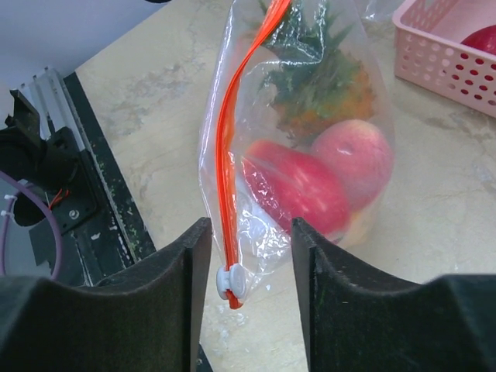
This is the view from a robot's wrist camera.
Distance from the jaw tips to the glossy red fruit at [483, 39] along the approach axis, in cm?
23.5 cm
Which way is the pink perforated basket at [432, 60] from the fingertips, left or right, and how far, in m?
right: 0.202 m
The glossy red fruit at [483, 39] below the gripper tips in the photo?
no
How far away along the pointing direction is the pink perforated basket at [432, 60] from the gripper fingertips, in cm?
24.2 cm
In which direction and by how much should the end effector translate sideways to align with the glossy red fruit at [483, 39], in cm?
right: 23.9 cm
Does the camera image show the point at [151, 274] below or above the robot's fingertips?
below
